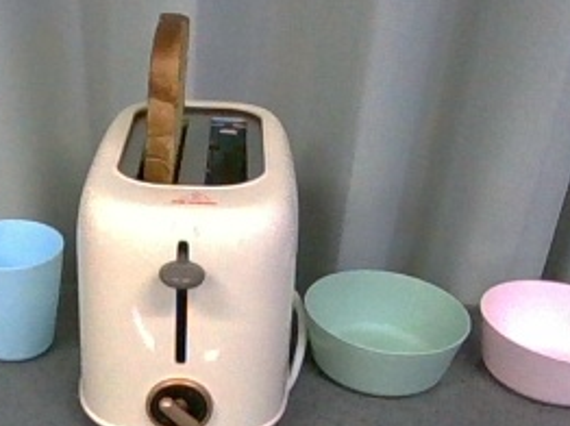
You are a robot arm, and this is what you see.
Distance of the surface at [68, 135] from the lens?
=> That's 70.9 cm.
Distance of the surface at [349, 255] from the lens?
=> That's 74.2 cm.
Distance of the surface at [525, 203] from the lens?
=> That's 71.7 cm.
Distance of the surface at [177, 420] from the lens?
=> That's 50.5 cm.
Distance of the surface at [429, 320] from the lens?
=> That's 68.9 cm.
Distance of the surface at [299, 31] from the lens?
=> That's 69.4 cm.
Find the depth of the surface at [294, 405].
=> The camera is 59.9 cm from the surface at [294, 405].
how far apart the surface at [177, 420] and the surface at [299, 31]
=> 32.9 cm or so.
